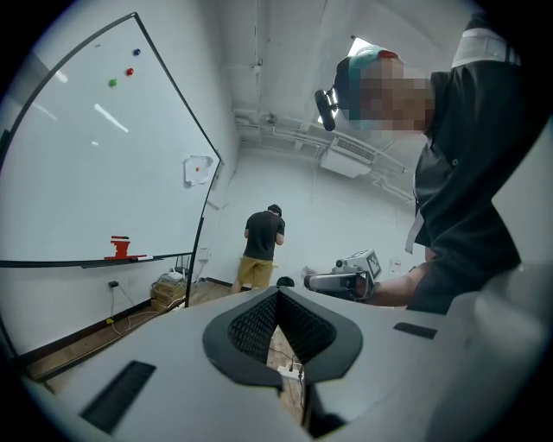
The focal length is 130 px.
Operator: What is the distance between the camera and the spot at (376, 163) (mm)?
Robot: 2450 millimeters
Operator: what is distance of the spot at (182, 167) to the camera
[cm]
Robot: 70.9 centimeters
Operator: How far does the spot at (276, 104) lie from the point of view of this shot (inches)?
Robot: 69.5 inches
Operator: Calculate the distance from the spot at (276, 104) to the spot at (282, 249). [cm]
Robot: 265.5 centimeters
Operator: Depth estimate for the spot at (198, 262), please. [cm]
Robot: 212.1 centimeters
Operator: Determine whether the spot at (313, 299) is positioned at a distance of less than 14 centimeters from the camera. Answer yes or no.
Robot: yes
